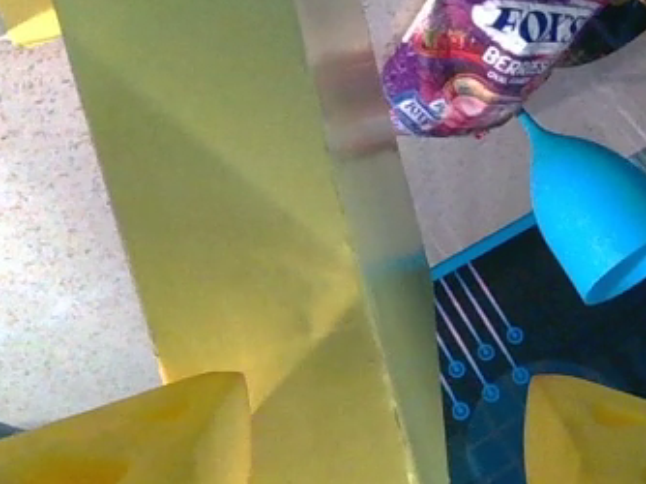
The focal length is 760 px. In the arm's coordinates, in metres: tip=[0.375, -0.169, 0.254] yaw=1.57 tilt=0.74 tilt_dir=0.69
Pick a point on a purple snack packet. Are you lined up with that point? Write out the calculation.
Purple snack packet: at (482, 39)
Where the gripper would land if lowered vertically: (315, 284)
Error right in the picture ≈ 0.181 m
Error up in the picture ≈ -0.253 m (measured in the arm's xy plane; from this camera angle, the point appears above the landing spot)
Picture right, in the arm's axes = (cos(yaw), sin(yaw)) = (cos(1.57), sin(1.57)) = (0.001, 1.000)
Picture up, in the arm's axes = (-sin(yaw), cos(yaw)) = (-1.000, 0.001)
Move = error right × picture right + error up × picture up = 0.181 × (0.001, 1.000) + (-0.253) × (-1.000, 0.001) = (0.253, 0.181) m
New position = tip + move = (0.375, -0.169) + (0.253, 0.181) = (0.628, 0.012) m
Length of the move = √(0.253² + 0.181²) = 0.311 m
Lined up (within 0.02 m)? 0.311 ≥ 0.02, so no
